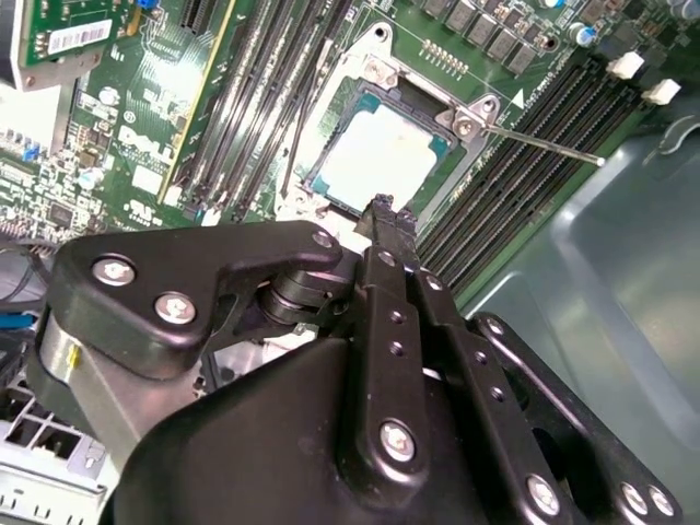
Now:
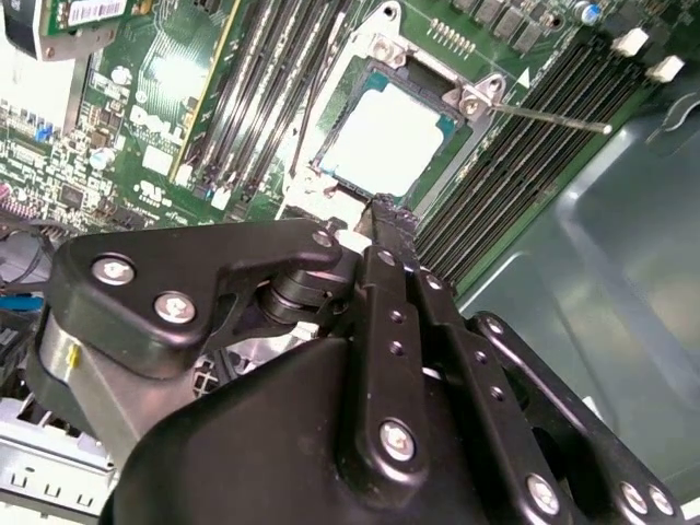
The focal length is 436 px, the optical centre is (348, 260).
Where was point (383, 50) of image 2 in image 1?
[374, 72]
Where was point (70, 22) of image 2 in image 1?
[50, 51]
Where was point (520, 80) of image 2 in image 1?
[514, 101]
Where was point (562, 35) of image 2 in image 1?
[557, 56]
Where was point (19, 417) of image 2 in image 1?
[7, 439]
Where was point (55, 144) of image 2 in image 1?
[43, 164]
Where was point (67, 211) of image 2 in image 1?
[56, 230]
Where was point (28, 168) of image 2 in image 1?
[17, 187]
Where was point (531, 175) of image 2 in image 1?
[526, 195]
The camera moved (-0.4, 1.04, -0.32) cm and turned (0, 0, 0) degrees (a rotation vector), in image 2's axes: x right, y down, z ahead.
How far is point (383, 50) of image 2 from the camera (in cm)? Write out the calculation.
In image 1: (374, 72)
Lens distortion: small
Corrected for the turn = (374, 72) rotated by (0, 0, 0) degrees = (374, 72)
Parallax in y = 72 - 50 = 22 px
Pixels from centre = 72 - 260 = -188 px
Depth = (focal length * move down - pixels from centre * move ahead) / parallax = (436 * 1.04 - (-188) * (-0.32)) / 22 = (453.44 - 60.16) / 22 = 393.28 / 22 = 17.9 cm
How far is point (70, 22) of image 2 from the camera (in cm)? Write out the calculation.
In image 1: (50, 51)
Lens distortion: small
Corrected for the turn = (50, 51) rotated by (0, 0, 0) degrees = (50, 51)
Parallax in y = 51 - 22 = 29 px
Pixels from centre = 51 - 260 = -209 px
Depth = (focal length * move down - pixels from centre * move ahead) / parallax = (436 * 1.04 - (-209) * (-0.32)) / 29 = (453.44 - 66.88) / 29 = 386.56 / 29 = 13.3 cm
